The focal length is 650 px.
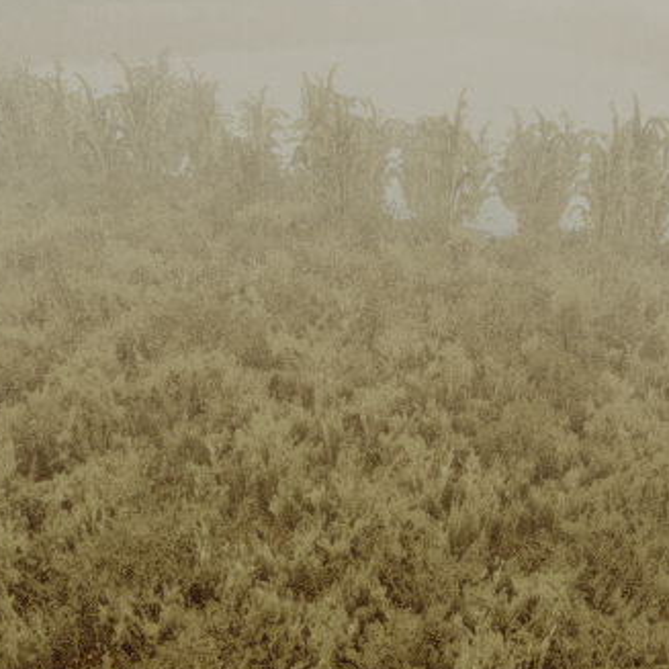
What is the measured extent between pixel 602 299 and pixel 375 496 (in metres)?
3.56

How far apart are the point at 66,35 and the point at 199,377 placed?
2337 centimetres

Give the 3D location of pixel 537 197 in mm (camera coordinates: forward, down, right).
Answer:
(8907, -1949, 2880)

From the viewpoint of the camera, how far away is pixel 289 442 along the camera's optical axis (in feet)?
15.5

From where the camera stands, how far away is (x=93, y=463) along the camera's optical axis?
4.48 m

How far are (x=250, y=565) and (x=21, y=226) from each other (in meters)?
6.00

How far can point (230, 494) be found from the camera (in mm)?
4536

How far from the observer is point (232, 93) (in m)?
21.6

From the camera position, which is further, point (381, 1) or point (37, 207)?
point (381, 1)

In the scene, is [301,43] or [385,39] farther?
[385,39]

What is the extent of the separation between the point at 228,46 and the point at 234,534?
89.5ft

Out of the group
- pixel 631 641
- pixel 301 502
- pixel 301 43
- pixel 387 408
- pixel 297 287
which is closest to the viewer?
pixel 631 641

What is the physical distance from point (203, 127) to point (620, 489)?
793 cm

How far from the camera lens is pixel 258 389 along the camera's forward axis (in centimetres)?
517

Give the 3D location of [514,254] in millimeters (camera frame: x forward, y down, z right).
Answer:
(7404, -942, 2116)

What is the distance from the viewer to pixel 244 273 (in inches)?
275

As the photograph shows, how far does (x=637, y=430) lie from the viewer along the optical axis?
4667 mm

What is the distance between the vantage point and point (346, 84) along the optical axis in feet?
76.2

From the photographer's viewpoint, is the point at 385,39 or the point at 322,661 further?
the point at 385,39

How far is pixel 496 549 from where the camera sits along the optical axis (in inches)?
163

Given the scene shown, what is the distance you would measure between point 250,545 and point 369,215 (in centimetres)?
499

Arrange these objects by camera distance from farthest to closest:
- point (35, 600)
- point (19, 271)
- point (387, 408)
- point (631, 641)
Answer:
point (19, 271) > point (387, 408) > point (35, 600) > point (631, 641)

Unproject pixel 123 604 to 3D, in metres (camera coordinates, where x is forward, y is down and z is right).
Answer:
(3.33, 1.28, -0.99)
